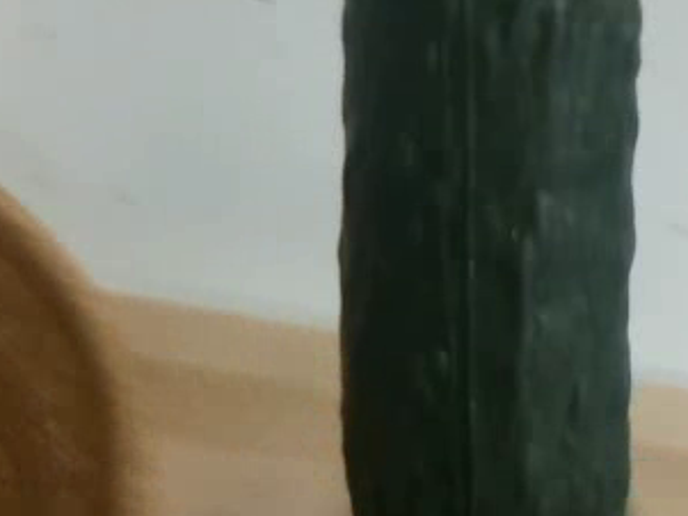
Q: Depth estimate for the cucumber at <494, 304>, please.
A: 14.5 cm
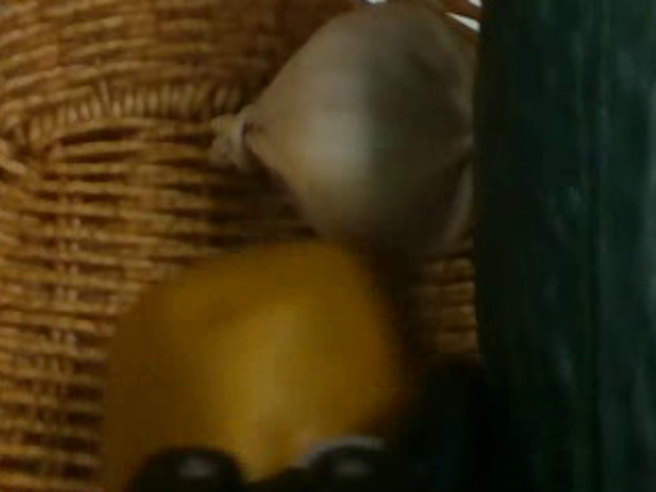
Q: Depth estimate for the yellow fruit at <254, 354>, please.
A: 20.6 cm
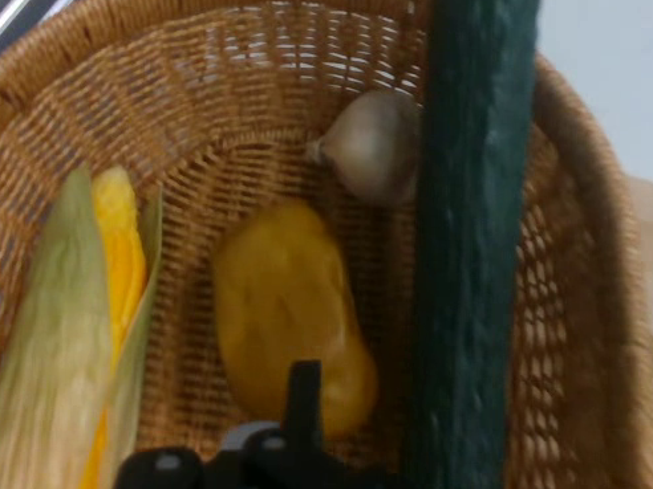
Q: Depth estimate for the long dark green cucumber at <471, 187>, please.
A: 26.8 cm
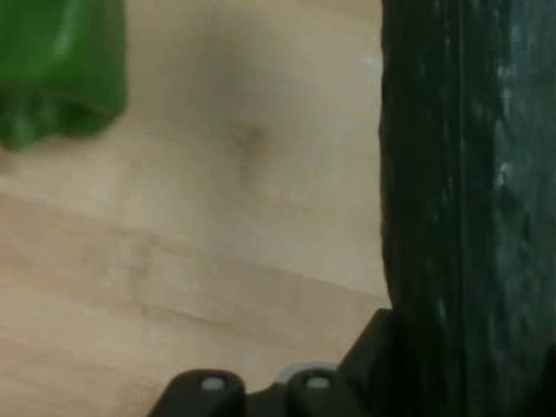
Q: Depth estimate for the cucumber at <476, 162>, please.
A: 14.5 cm
